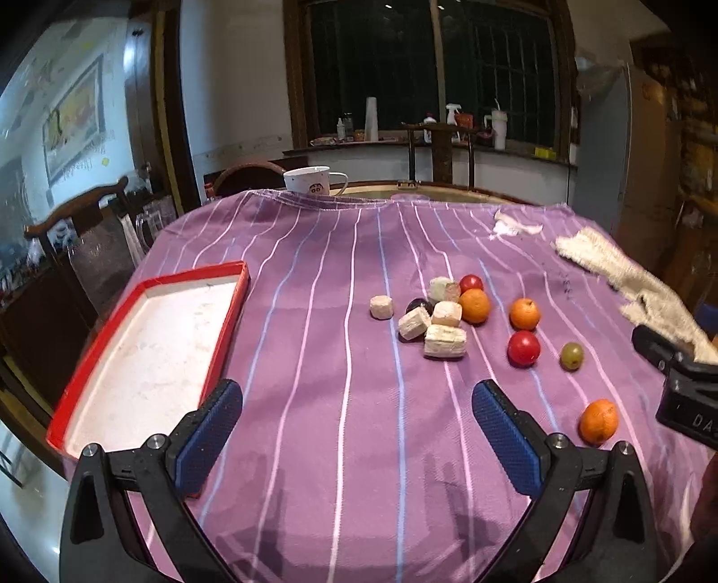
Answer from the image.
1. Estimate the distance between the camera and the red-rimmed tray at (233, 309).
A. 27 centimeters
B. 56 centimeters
A
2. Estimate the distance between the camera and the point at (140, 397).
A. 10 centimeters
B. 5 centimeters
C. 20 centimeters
C
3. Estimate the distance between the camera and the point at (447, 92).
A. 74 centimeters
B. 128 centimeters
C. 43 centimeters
B
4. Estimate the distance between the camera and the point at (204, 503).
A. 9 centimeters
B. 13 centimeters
B
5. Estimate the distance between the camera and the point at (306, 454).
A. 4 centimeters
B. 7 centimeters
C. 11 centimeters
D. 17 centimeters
D
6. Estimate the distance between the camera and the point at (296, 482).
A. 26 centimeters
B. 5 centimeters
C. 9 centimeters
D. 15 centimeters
D
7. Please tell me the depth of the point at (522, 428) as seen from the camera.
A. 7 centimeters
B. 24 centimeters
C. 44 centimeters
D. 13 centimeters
A
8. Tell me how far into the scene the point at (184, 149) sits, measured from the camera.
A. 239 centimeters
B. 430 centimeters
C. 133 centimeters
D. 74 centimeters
C
